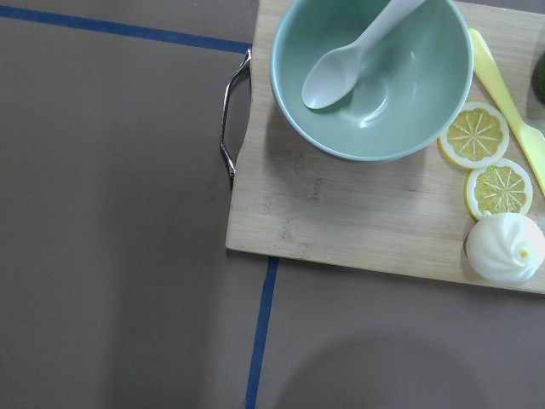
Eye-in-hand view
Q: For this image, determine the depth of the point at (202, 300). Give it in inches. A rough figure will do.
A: Somewhere near 14 in.
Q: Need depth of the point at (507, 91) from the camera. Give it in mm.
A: Close to 343 mm.
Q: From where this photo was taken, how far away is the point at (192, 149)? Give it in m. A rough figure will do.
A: Its depth is about 0.35 m.
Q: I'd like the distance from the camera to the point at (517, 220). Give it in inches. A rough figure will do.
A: 13 in, roughly.
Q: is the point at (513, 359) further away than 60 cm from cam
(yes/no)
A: no
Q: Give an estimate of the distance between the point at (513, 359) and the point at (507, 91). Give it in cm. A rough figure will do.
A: About 24 cm.
